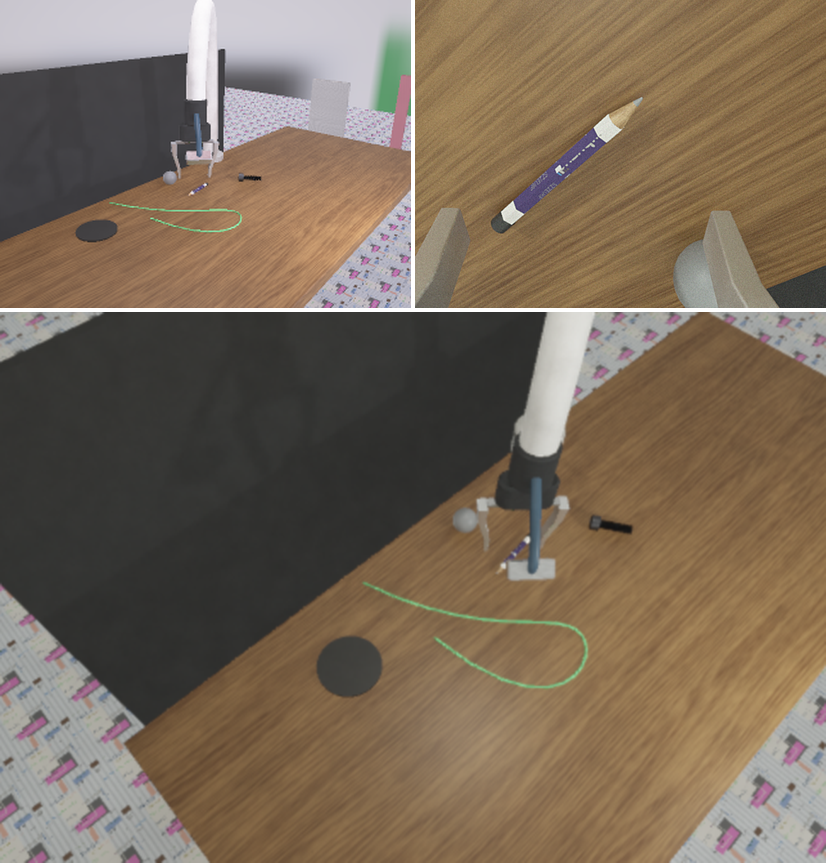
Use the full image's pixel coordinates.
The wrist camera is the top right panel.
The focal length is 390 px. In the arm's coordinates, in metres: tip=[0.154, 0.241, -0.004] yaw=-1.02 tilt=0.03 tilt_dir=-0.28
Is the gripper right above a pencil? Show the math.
Pencil: pixel (565, 166)
Going straight down, the gripper lands at: (587, 147)
Offset right in the image ≈ -0.009 m
Offset up in the image ≈ -0.010 m
Image right, in the arm's axes = (cos(yaw), sin(yaw)) = (cos(-1.02), sin(-1.02)) = (0.523, -0.852)
Image up, in the arm's axes = (-sin(yaw), cos(yaw)) = (0.852, 0.523)
Move = offset right · image right + offset up · image up = -0.009 · (0.523, -0.852) + (-0.010) · (0.852, 0.523) = (-0.013, 0.002) m
Goal = tip + move = (0.154, 0.241) + (-0.013, 0.002) = (0.141, 0.243) m
Length of the move = √((-0.013)² + 0.002²) = 0.013 m
Lined up (within 0.02 m)? 0.013 < 0.02, so yes
